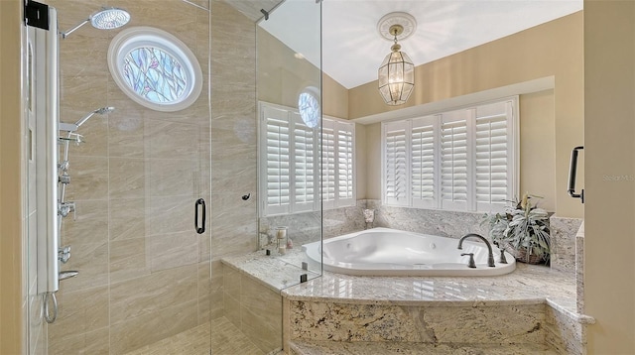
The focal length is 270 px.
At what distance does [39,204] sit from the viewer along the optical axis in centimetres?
96

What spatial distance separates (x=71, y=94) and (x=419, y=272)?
2.76m

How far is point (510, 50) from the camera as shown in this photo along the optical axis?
7.59ft

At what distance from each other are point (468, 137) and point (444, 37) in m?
1.05

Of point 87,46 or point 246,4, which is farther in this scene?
point 246,4

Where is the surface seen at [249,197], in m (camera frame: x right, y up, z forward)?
(-0.66, -0.20, 2.59)

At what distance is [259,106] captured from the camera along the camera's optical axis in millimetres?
2586

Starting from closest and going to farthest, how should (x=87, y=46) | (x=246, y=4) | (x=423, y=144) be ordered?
1. (x=87, y=46)
2. (x=246, y=4)
3. (x=423, y=144)

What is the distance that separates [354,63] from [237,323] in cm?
287

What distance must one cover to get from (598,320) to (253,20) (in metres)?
3.21

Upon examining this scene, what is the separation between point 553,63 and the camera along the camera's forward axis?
212 centimetres

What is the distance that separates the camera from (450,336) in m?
1.61

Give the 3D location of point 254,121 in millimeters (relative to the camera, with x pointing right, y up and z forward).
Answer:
(-615, 547, 2594)

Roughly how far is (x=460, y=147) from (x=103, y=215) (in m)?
3.33

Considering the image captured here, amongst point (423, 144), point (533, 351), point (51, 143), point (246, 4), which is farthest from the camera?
point (423, 144)

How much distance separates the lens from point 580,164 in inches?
78.9

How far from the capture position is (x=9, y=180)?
710mm

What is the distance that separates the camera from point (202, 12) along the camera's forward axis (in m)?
2.38

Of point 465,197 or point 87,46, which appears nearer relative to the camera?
point 87,46

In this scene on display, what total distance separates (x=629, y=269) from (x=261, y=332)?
2081 millimetres

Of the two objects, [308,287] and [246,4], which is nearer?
[308,287]

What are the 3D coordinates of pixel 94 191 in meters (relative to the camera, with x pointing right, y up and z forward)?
(-1.58, -0.10, 1.88)

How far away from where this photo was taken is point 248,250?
2578 mm
